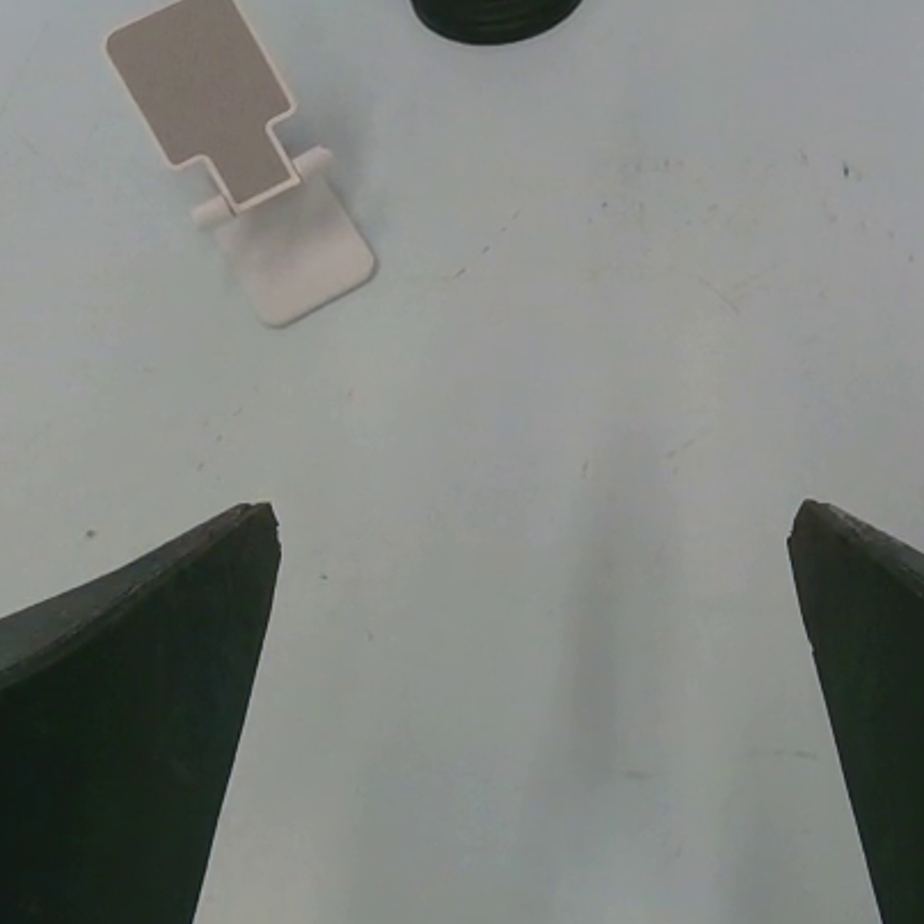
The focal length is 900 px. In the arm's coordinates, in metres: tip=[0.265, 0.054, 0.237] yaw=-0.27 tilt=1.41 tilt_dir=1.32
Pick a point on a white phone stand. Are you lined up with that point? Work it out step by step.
White phone stand: pixel (190, 60)
Going straight down, the gripper lands at: (606, 752)
Offset right in the picture ≈ -0.167 m
Offset up in the picture ≈ 0.274 m
Picture right, in the arm's axes = (cos(yaw), sin(yaw)) = (cos(-0.27), sin(-0.27)) = (0.964, -0.267)
Picture up, in the arm's axes = (-sin(yaw), cos(yaw)) = (0.267, 0.964)
Move = offset right * picture right + offset up * picture up = -0.167 * (0.964, -0.267) + 0.274 * (0.267, 0.964) = (-0.088, 0.309) m
New position = tip + move = (0.265, 0.054) + (-0.088, 0.309) = (0.177, 0.363) m
Distance to move = sqrt((-0.088)^2 + 0.309^2) = 0.321 m
Lined up (within 0.02 m)? 0.321 >= 0.02, so no
